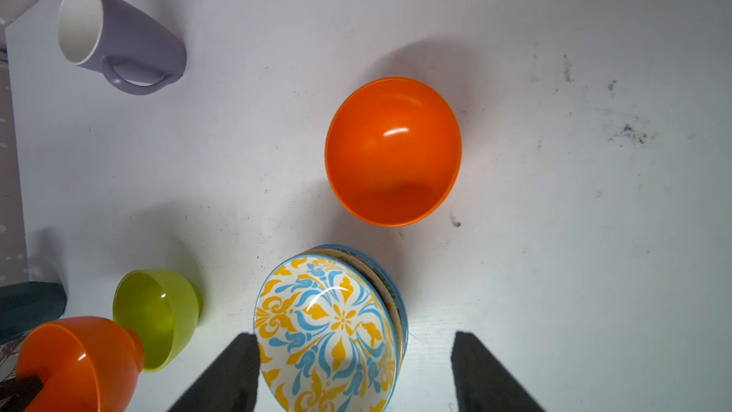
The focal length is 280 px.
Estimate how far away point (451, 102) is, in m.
0.264
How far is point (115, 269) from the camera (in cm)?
43.9
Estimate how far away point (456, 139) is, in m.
0.209
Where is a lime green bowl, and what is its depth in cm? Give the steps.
Location: (155, 302)
Endpoints: (134, 271), (182, 349)
Span in the image = sqrt((182 - 134)^2 + (349 - 271)^2) = 92 px
Actual span ≈ 11.1 cm
Depth = focal length * actual span / span in the image = 280 * 11.1 / 92 = 33.8 cm
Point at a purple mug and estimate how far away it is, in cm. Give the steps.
Location: (113, 41)
Endpoints: (102, 73), (138, 9)
Span in the image = sqrt((138 - 102)^2 + (73 - 9)^2) = 73 px
Actual span ≈ 8.0 cm
Depth = focal length * actual span / span in the image = 280 * 8.0 / 73 = 30.7 cm
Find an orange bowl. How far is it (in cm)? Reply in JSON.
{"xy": [394, 132], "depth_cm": 26.8}
